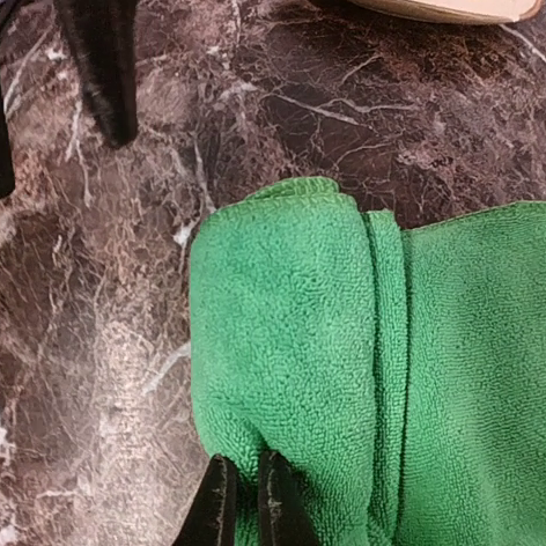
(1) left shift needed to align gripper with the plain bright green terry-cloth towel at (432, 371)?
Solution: Nope.
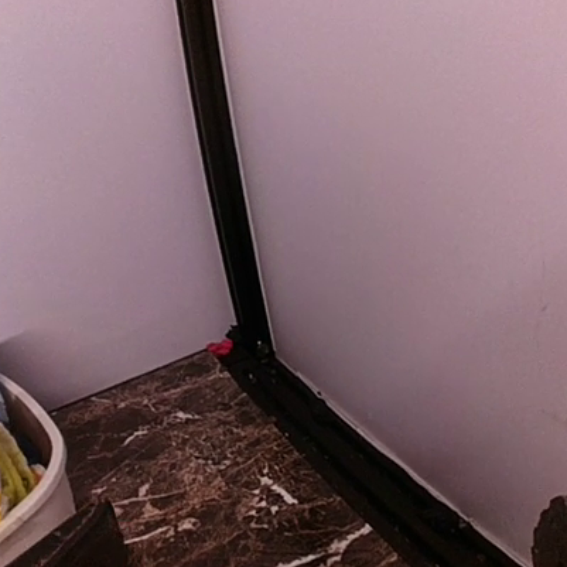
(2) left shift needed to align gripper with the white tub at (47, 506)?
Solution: Yep.
